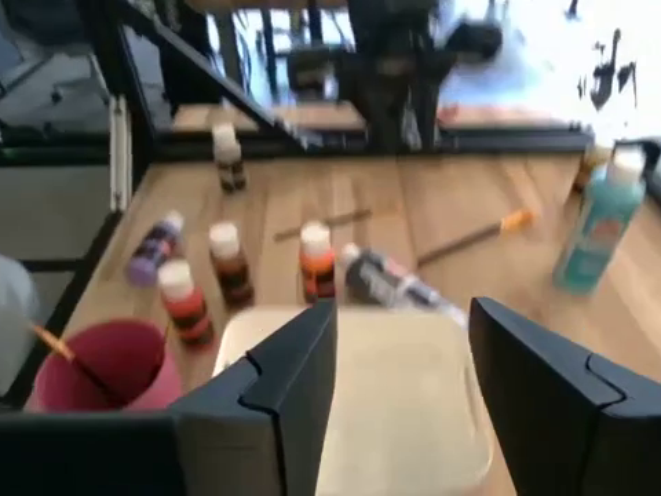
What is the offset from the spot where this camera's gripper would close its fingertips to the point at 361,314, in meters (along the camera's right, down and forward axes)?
(0.006, 0.037, 0.262)

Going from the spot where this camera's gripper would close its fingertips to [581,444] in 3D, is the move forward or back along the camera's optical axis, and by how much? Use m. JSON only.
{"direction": "back", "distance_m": 0.048}

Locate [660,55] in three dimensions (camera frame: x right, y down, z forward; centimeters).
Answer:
(248.4, -145.0, 312.8)

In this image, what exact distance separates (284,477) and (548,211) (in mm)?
610

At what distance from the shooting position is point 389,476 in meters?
0.347

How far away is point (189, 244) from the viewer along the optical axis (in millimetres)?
563

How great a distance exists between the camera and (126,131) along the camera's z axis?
0.630 meters

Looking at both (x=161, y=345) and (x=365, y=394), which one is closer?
(x=161, y=345)

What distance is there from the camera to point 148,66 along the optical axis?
2.075 ft

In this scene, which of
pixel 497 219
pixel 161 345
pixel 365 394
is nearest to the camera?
pixel 161 345

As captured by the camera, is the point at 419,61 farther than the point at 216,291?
No

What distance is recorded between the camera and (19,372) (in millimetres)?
440

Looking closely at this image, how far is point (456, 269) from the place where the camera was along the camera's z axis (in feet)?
1.687

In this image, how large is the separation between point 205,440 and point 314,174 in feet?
2.108

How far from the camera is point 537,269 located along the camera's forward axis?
0.508m

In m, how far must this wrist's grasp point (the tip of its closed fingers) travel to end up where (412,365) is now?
0.319

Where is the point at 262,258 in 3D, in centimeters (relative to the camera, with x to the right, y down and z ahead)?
(-7.9, 1.2, 54.2)

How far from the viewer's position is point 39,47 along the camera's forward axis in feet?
7.210

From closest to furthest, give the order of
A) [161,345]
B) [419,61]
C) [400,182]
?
[161,345], [419,61], [400,182]

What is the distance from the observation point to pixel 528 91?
2679 mm

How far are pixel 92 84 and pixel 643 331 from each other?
307.0cm

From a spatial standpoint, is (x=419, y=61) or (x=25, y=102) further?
(x=25, y=102)

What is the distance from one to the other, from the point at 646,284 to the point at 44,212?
7.011 ft

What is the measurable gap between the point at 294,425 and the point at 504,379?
0.043 metres

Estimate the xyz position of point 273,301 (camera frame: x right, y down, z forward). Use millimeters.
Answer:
(-60, 57, 491)

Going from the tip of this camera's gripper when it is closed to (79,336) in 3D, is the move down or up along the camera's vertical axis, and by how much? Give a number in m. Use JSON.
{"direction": "down", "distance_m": 0.040}

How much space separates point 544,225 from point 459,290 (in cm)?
17.3
